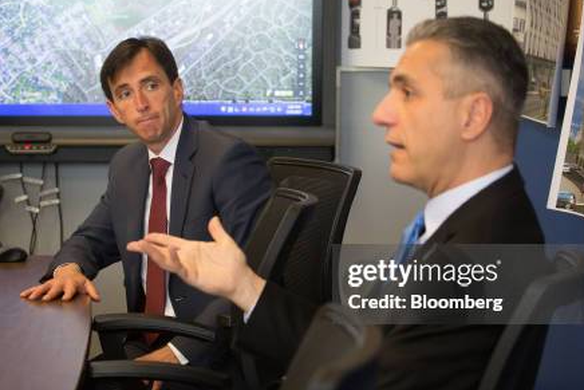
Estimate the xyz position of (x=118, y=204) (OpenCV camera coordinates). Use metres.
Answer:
(-0.54, 0.03, 3.03)

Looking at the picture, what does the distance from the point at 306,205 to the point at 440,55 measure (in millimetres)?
467

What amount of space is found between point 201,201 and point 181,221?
0.09 metres

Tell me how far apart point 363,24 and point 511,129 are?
114 inches

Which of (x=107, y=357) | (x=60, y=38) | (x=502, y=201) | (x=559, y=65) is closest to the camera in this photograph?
(x=502, y=201)

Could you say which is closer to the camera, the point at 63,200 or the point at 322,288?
the point at 322,288

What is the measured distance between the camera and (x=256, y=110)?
14.8ft

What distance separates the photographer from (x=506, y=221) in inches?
61.0

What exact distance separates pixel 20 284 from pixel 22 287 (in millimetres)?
35

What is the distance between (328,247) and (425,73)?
1179 millimetres

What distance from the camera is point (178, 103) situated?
3.03m

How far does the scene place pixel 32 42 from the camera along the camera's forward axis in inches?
175

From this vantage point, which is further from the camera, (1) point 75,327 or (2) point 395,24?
(2) point 395,24

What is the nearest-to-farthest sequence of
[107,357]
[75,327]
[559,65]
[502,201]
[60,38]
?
[502,201] → [75,327] → [107,357] → [559,65] → [60,38]

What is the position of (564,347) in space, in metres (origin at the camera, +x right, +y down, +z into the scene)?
(0.85, 0.48, 3.10)

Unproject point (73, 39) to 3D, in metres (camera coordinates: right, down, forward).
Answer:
(-1.00, -0.71, 4.45)

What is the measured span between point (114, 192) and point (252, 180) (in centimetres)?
46

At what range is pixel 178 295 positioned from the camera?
2876 millimetres

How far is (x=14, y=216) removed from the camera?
4618 mm

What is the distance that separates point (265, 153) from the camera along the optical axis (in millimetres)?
4401

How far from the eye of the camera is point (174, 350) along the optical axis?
99.9 inches

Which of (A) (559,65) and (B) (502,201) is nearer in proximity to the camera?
(B) (502,201)

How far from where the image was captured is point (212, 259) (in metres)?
1.78
